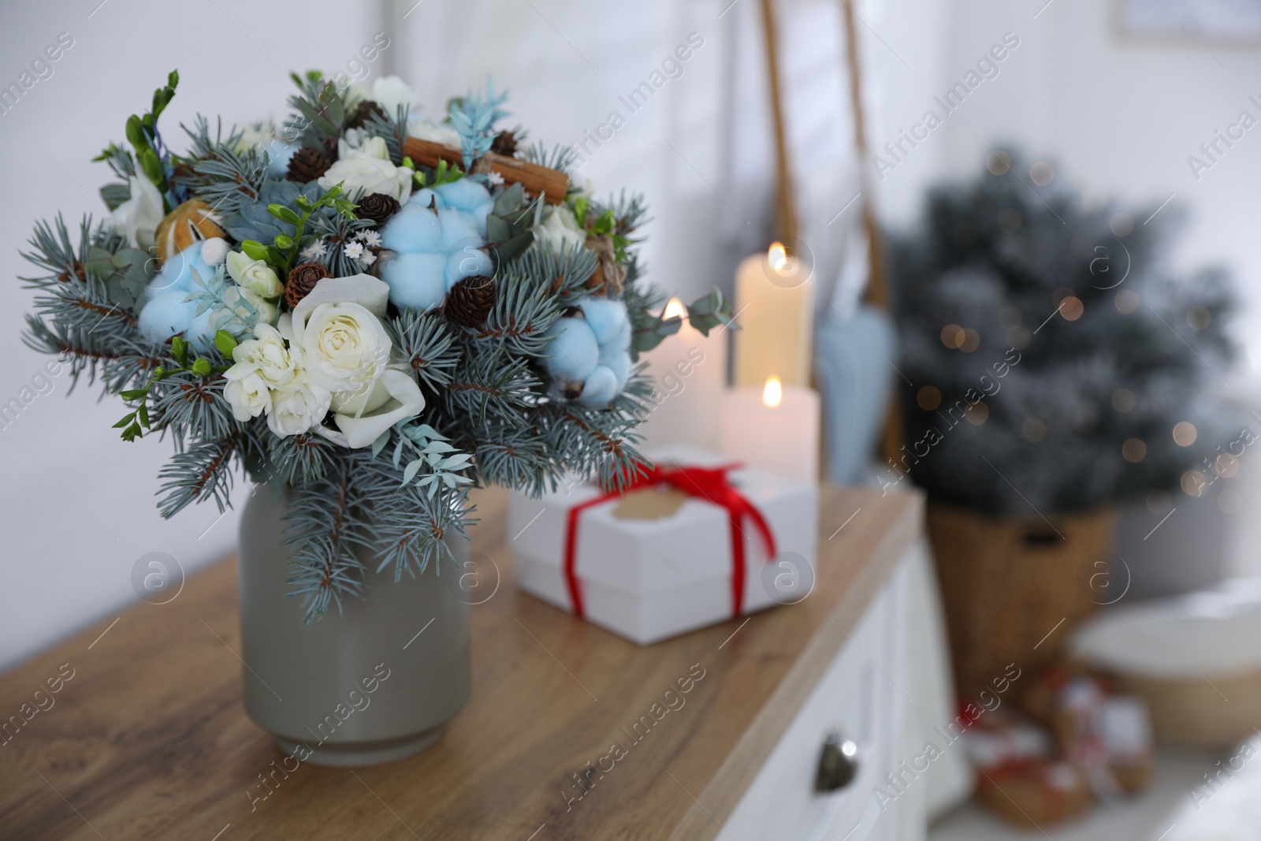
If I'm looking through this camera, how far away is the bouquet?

~685 millimetres

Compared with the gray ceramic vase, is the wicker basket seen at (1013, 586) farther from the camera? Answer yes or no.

yes

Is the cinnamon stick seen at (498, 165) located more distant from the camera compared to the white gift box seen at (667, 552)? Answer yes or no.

no

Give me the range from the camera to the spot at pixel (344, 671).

~785 millimetres

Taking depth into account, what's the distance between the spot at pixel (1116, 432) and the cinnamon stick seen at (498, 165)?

~1459 millimetres

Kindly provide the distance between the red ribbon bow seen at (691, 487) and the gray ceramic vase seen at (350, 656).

~304 millimetres

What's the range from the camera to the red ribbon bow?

~1006 millimetres

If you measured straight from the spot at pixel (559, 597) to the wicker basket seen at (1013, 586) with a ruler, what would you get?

~1240 millimetres

